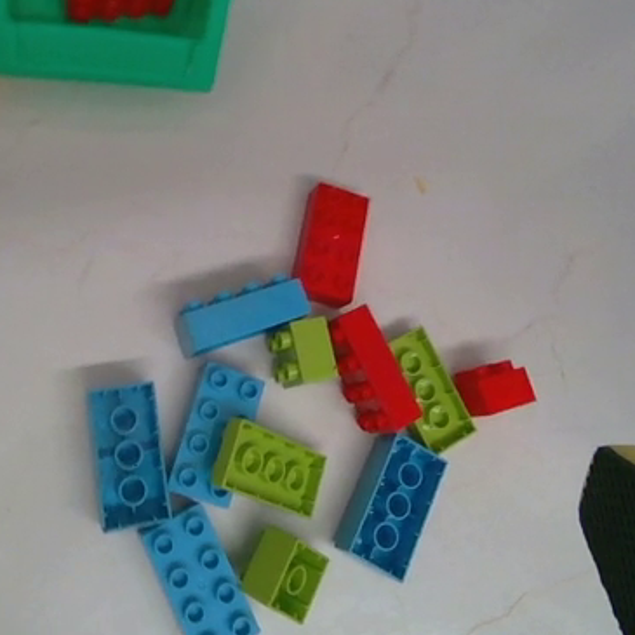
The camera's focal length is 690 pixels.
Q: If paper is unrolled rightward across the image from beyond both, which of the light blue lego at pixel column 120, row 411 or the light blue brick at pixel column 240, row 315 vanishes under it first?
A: the light blue lego
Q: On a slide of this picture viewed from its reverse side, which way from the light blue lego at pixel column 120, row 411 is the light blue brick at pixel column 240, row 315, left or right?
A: left
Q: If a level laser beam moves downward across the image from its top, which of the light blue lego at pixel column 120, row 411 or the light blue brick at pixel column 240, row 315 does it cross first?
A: the light blue brick
